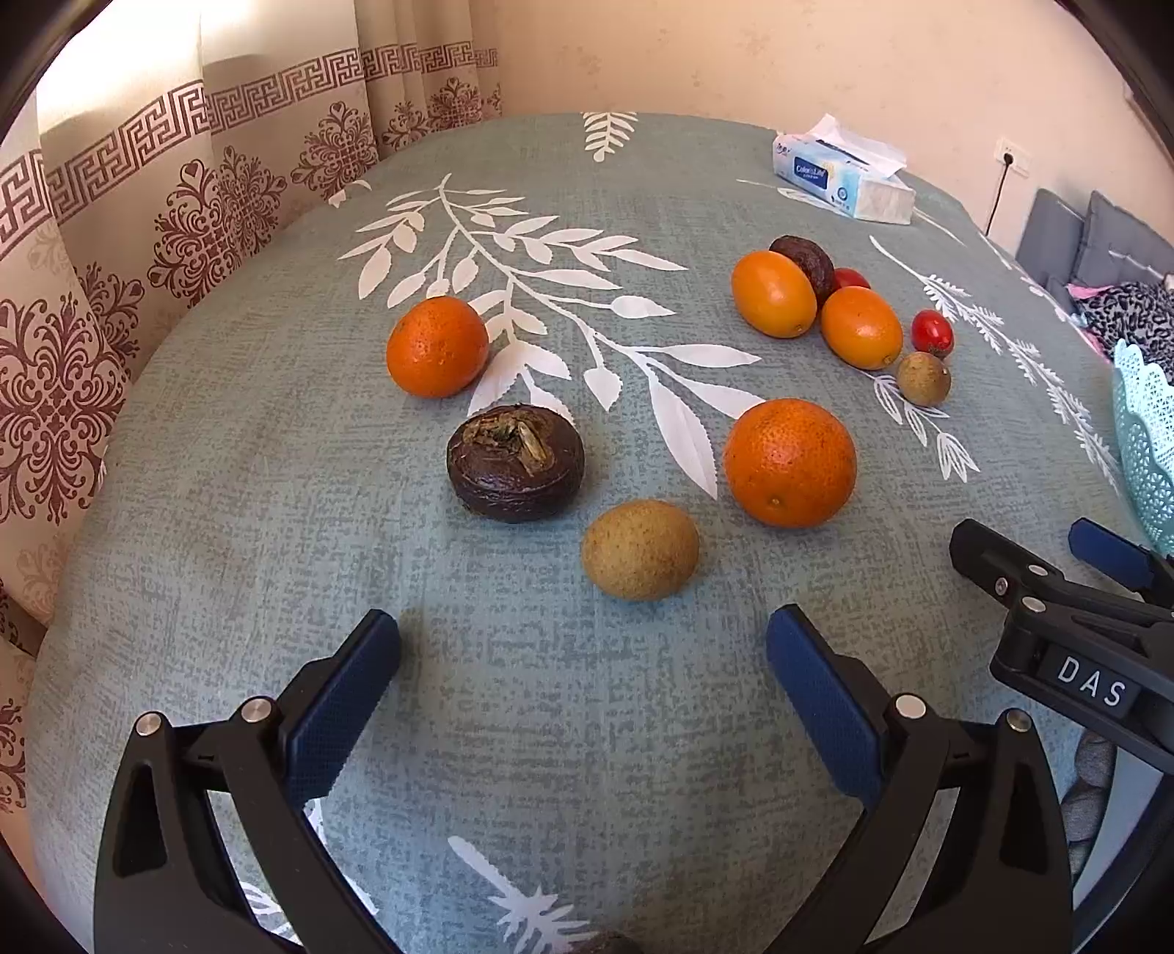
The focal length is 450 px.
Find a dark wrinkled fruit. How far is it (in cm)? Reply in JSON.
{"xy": [515, 461], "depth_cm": 11.8}
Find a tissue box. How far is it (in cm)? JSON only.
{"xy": [825, 170], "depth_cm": 28.4}
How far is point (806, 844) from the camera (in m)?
0.073
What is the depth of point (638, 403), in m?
0.158
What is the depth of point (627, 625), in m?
0.111
